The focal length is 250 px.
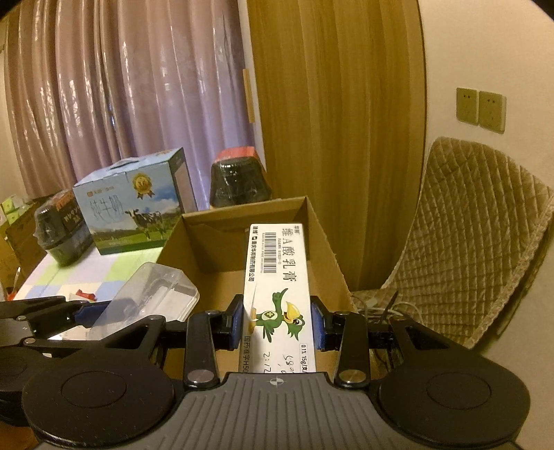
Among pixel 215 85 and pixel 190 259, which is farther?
pixel 215 85

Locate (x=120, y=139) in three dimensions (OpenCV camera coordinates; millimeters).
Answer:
(-843, -565, 1171)

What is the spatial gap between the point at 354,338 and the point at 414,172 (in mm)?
780

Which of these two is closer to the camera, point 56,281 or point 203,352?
point 203,352

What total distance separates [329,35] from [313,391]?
0.694m

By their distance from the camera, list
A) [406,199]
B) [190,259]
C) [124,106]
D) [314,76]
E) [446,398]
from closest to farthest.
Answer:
1. [446,398]
2. [190,259]
3. [314,76]
4. [406,199]
5. [124,106]

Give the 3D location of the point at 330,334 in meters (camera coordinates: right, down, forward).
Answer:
(0.021, 0.034, 0.089)

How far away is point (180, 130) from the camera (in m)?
1.242

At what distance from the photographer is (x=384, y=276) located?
90.9 cm

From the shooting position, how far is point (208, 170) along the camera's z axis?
1364mm

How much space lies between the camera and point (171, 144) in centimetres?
127.9

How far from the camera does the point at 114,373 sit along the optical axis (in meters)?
0.051

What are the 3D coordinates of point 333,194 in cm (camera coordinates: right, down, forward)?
(16.6, -13.4, 71.2)

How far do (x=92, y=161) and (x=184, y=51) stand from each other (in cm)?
81.4

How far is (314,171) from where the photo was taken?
0.668 m

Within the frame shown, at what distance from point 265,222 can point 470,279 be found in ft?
1.537

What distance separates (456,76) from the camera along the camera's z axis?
0.428 metres

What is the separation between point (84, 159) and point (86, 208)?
109.0 cm

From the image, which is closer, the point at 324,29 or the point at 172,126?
the point at 324,29

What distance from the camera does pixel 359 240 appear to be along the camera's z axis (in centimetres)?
81.1

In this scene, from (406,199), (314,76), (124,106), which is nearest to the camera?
(314,76)

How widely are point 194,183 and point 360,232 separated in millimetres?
978

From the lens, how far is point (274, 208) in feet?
1.296
